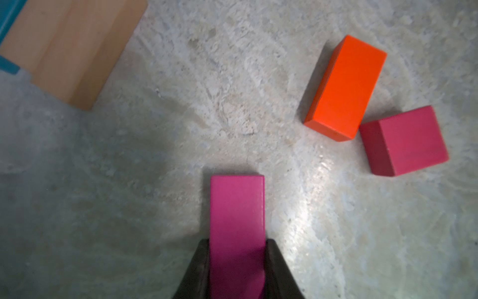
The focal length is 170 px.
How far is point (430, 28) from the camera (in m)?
0.102
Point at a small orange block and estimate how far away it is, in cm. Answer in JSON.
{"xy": [334, 116], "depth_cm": 8.8}
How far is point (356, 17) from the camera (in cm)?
10.2
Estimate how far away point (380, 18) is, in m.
0.102
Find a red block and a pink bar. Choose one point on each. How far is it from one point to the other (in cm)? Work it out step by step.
Red block: at (404, 143), depth: about 8.5 cm
Pink bar: at (238, 225), depth: about 8.3 cm
Offset in the image plane: about 9.3 cm
Depth offset = 8.5 - 8.3 = 0.2 cm
Distance = sqrt(offset in the image plane^2 + depth offset^2) = sqrt(9.3^2 + 0.2^2) = 9.3 cm
